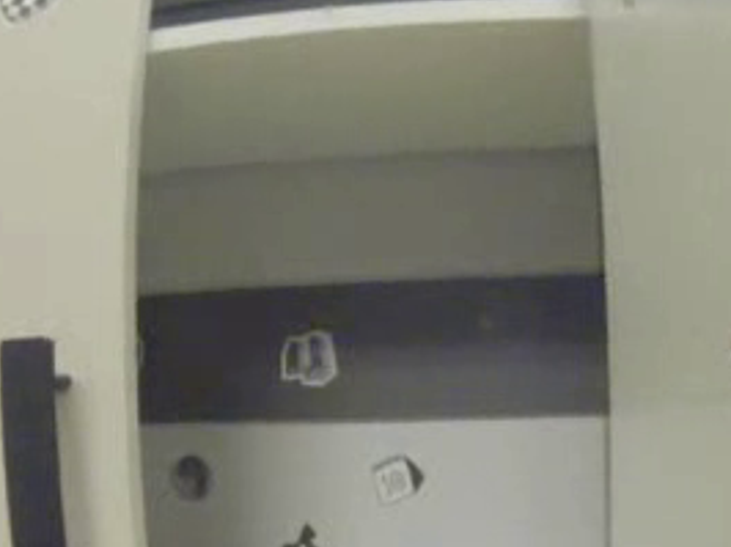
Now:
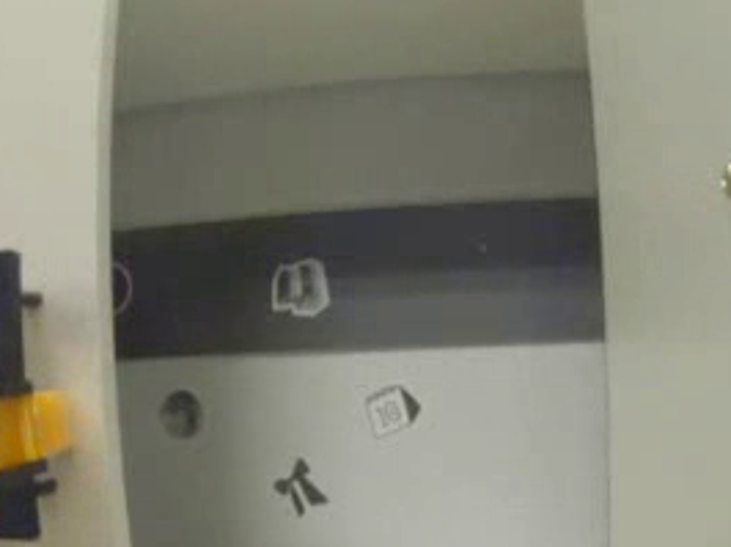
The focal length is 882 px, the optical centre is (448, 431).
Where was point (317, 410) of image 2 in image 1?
[324, 477]
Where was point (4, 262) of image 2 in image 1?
[37, 347]
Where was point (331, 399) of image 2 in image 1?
[338, 467]
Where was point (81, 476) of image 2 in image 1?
out of view
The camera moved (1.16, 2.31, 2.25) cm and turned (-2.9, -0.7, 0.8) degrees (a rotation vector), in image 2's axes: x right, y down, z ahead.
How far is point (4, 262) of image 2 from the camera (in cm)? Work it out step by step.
Same point in image 1: (37, 347)
Lens distortion: too large to triangulate
Estimated depth ≈ 34.5 cm
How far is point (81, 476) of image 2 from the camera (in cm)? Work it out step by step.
Same point in image 1: out of view, so can't triangulate
Estimated depth ≈ 39.4 cm
